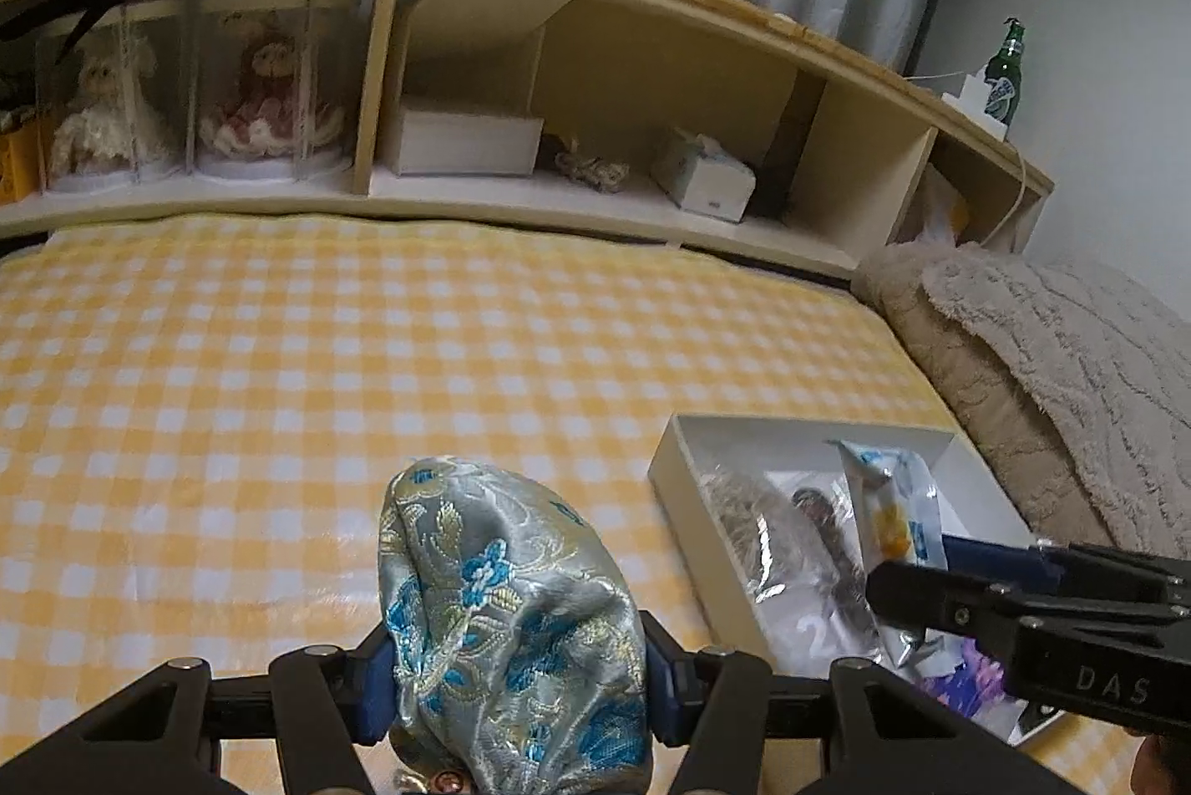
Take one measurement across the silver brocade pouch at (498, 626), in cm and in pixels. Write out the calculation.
Real size ≈ 5.2 cm
Edges: (388, 631), (640, 620)
Size in pixels = sqrt((640 - 388)^2 + (631 - 620)^2) = 252 px
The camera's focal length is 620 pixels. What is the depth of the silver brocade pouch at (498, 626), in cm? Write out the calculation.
Depth = focal length * real size / size in pixels = 620 * 5.2 / 252 = 12.8 cm
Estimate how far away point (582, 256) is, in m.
0.61
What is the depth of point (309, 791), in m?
0.06
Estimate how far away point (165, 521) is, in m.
0.30
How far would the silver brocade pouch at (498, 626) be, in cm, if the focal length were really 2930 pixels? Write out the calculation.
Depth = focal length * real size / size in pixels = 2930 * 5.2 / 252 = 60.5 cm
